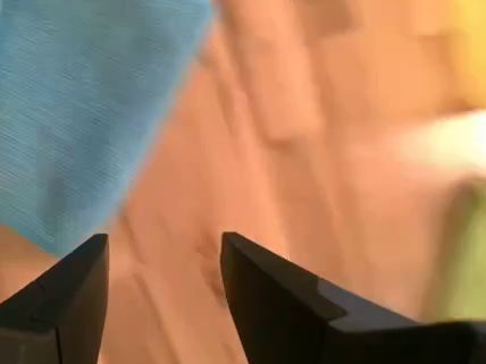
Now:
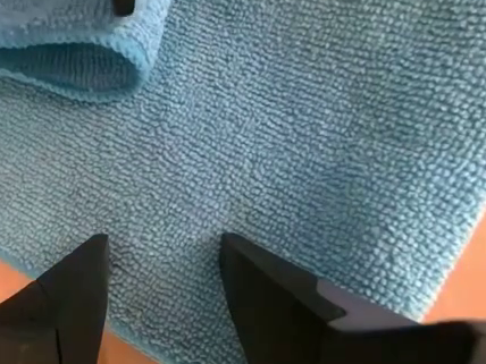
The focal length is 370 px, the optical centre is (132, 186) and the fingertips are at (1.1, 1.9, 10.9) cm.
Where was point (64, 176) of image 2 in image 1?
out of view
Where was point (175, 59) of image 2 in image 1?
[6, 40]
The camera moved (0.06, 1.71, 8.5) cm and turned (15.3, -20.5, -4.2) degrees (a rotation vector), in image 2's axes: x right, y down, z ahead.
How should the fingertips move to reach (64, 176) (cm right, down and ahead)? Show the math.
Match in image 1: out of view, so can't triangulate
Depth ≈ 12.1 cm
Right of the camera = (x − centre x) × depth ÷ focal length = (64 − 132) × 12.1 ÷ 370 = -2.2 cm
Down from the camera = (y − centre y) × depth ÷ focal length = (176 − 186) × 12.1 ÷ 370 = -0.3 cm
From the fingertips = (right, down, depth) − fingertips = (-2.2, -0.3, 12.1) − (1.1, 1.9, 10.9) = (-3.3, -2.2, 1.2) cm
Between the fingers? no
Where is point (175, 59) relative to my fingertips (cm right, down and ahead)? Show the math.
Match in image 1: (6, 40)
Lens distortion: small
With the camera's turn undone = (6, 40) rotated by (-15.3, 20.5, 4.2) degrees = (153, 147)
Disparity in y = 147 − 59 = 88 px
Pixels from centre = 147 − 186 = -39 px
Depth = (focal length × move down − pixels from centre × move ahead) ÷ disparity = (370 × 1.71 − (-39) × 8.5) ÷ 88 = (632.7 − (-331.5)) ÷ 88 = 964.2 ÷ 88 = 11.0 cm
Right of the camera = (x − centre x) × depth ÷ focal length = (175 − 132) × 11.0 ÷ 370 = 1.3 cm
Down from the camera = (y − centre y) × depth ÷ focal length = (59 − 186) × 11.0 ÷ 370 = -3.8 cm
From the fingertips = (right, down, depth) − fingertips = (1.3, -3.8, 11.0) − (1.1, 1.9, 10.9) = (0.2, -5.7, 0.1) cm
Between the fingers? no
